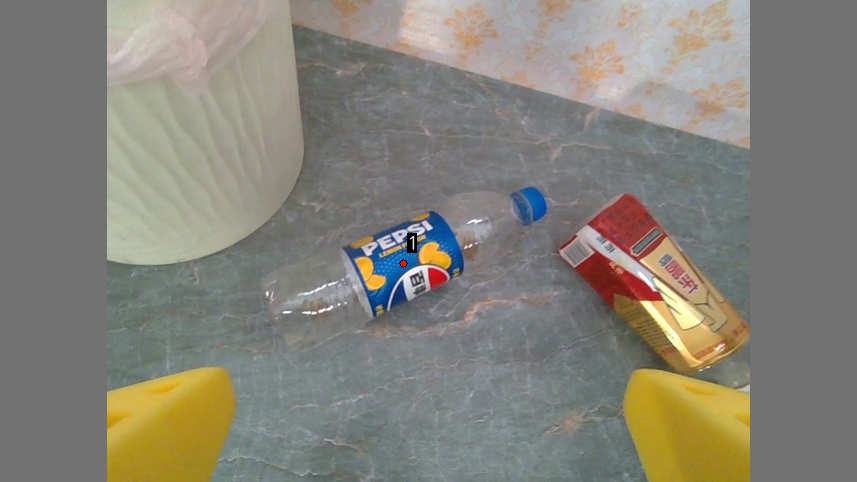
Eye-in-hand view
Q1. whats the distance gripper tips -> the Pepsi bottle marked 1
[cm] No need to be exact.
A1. 18 centimetres

